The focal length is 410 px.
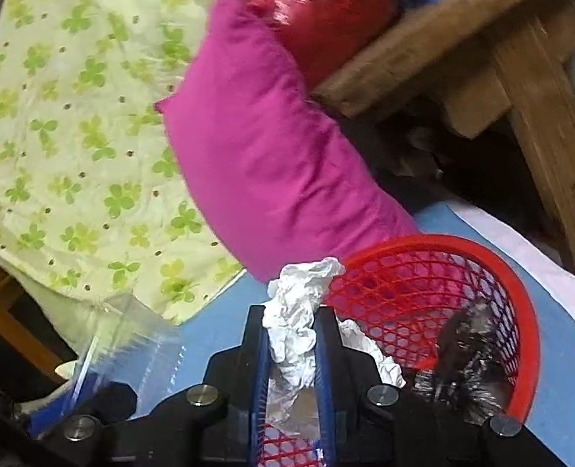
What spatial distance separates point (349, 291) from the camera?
375 mm

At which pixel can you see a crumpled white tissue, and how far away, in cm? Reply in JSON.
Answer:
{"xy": [296, 312], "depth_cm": 12.2}

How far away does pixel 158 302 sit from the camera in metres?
1.089

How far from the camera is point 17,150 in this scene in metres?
1.125

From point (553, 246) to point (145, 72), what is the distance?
0.917m

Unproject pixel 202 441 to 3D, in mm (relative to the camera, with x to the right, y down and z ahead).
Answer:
(-17, 42, 73)

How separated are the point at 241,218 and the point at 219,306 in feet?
1.623

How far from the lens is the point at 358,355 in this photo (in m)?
0.100

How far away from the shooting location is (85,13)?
3.295 ft

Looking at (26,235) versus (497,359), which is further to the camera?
(26,235)

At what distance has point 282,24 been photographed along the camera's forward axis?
386 mm

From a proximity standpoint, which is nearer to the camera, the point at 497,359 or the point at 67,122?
the point at 497,359

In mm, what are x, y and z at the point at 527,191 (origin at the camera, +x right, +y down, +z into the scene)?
(425, -69, 621)

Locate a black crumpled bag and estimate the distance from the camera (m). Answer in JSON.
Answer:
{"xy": [467, 358], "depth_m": 0.233}

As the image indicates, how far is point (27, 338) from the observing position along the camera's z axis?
45.50 inches

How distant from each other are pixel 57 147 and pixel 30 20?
0.457 metres

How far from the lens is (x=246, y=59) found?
0.301 metres

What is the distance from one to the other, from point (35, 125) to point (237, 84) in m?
1.133

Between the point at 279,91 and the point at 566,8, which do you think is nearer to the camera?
the point at 279,91
